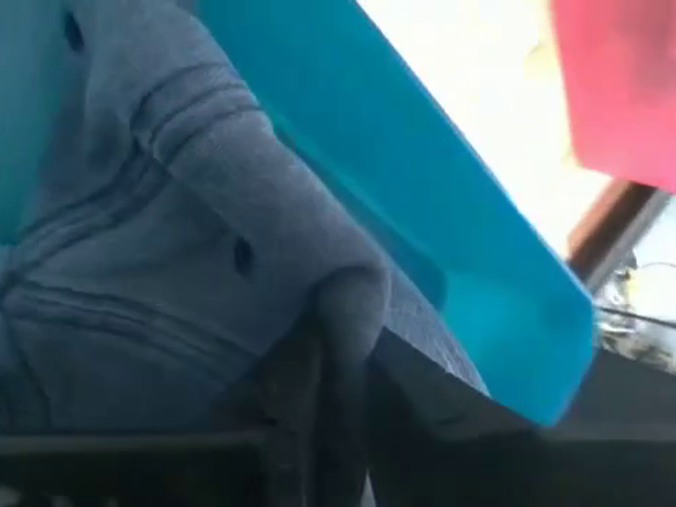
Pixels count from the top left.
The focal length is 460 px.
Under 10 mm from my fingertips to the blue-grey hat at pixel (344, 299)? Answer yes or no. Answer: no
